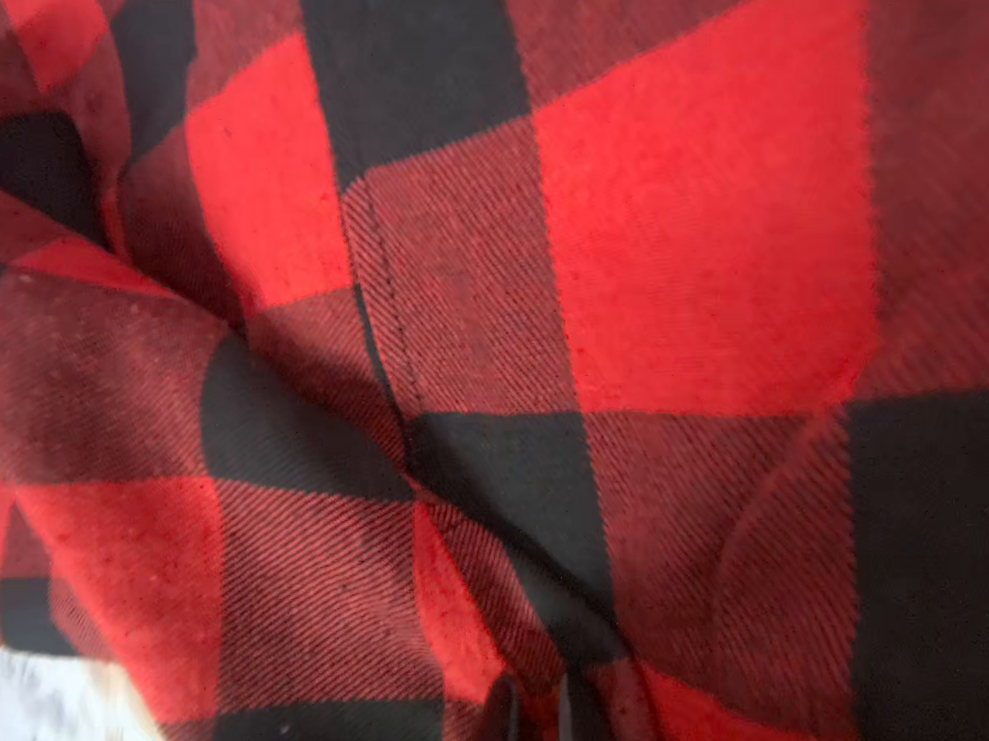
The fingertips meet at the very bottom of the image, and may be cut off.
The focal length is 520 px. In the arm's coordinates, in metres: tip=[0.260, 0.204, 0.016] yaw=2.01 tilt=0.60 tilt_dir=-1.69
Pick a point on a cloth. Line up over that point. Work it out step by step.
Cloth: pixel (679, 332)
Going straight down, the gripper lands at: (533, 710)
Offset right in the image ≈ 0.022 m
Offset up in the image ≈ 0.064 m
Image right, in the arm's axes = (cos(yaw), sin(yaw)) = (cos(2.01), sin(2.01)) = (-0.425, 0.905)
Image up, in the arm's axes = (-sin(yaw), cos(yaw)) = (-0.905, -0.425)
Move = offset right × image right + offset up × image up = 0.022 × (-0.425, 0.905) + 0.064 × (-0.905, -0.425) = (-0.067, -0.007) m
Target = tip + move = (0.260, 0.204) + (-0.067, -0.007) = (0.193, 0.197) m
Distance to move = √((-0.067)² + (-0.007)²) = 0.067 m
Lined up before moving (within 0.02 m)? 0.067 ≥ 0.02, so no
